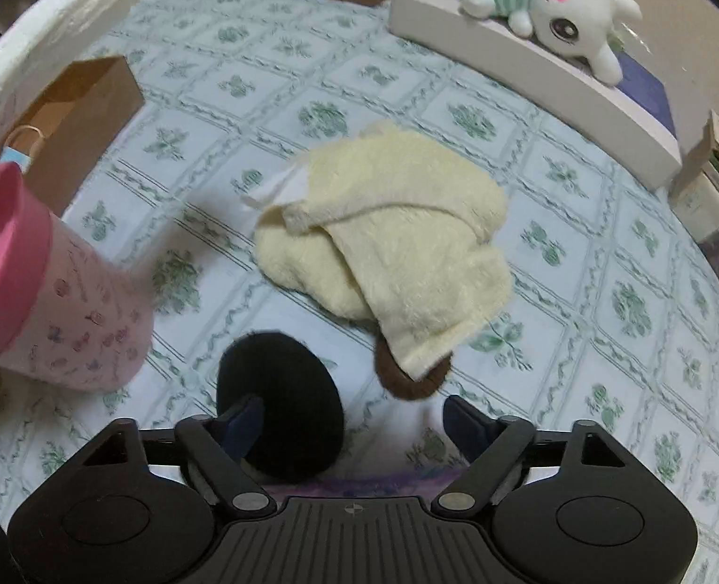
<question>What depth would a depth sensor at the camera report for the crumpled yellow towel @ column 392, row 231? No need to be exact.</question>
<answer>7 inches.</answer>
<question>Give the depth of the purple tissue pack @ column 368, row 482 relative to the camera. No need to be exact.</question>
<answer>7 inches.</answer>
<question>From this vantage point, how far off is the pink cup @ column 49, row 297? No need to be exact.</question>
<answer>4 inches.</answer>
